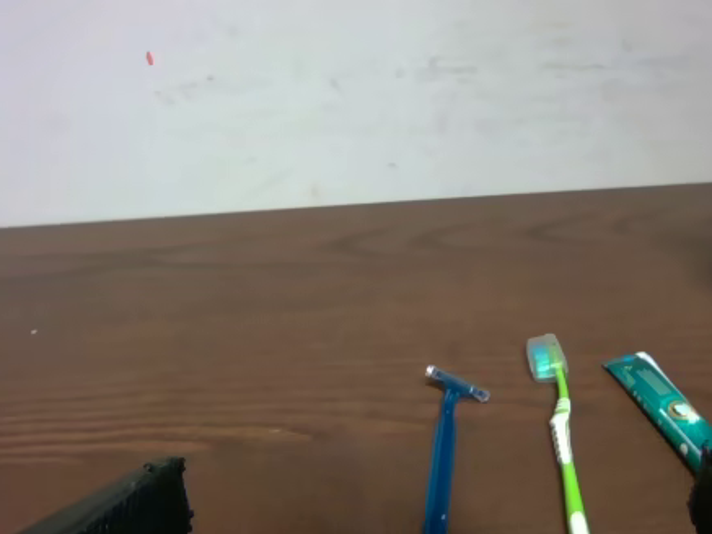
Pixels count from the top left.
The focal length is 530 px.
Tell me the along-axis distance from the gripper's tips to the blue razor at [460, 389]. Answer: Approx. 8.5 inches.
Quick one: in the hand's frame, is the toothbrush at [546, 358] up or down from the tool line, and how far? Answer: Go 4.9 inches down.
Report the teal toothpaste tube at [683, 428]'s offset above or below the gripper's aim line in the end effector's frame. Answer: It's 5.1 inches down in the gripper's frame.
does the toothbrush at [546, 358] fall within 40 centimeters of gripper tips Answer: Yes.
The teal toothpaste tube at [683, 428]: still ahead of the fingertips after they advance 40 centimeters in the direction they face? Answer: No.
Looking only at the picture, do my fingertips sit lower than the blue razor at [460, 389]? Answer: Yes.
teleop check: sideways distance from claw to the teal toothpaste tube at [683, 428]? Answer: Probably 5.7 inches right.
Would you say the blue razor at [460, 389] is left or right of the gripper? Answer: Right, I think.
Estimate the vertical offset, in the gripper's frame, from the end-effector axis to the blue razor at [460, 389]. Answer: Move the gripper 5.4 inches down.
